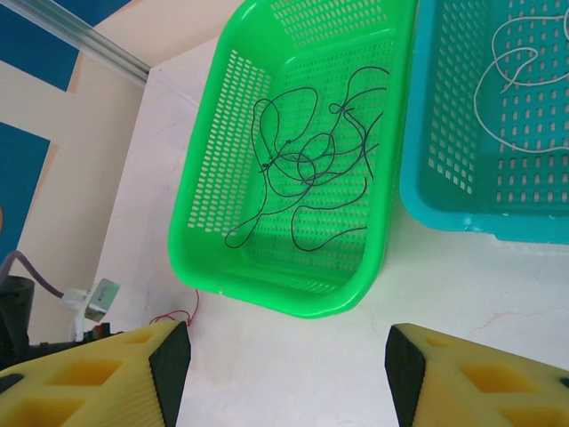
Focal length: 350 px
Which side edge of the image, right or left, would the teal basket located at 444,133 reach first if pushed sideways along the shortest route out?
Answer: Right.
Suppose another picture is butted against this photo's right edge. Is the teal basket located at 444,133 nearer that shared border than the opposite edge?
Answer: Yes.
